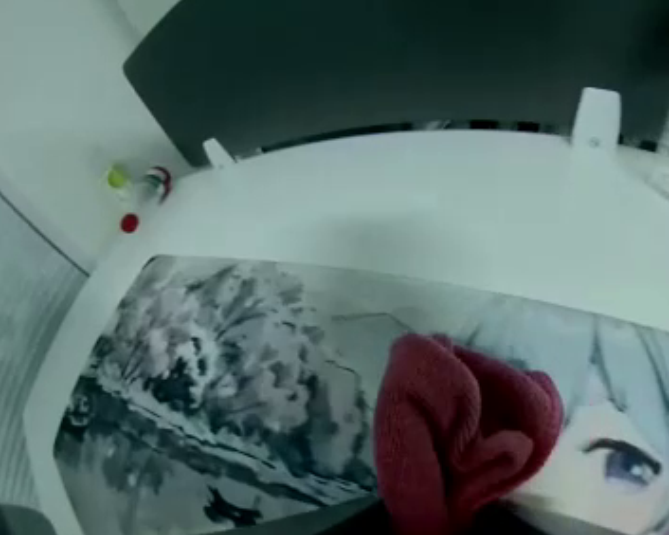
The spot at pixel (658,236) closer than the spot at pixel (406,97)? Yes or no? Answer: yes
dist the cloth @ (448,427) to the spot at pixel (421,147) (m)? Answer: 0.288 metres
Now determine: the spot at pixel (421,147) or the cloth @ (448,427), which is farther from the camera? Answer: the spot at pixel (421,147)
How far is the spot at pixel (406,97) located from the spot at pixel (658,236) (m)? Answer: 0.264 metres
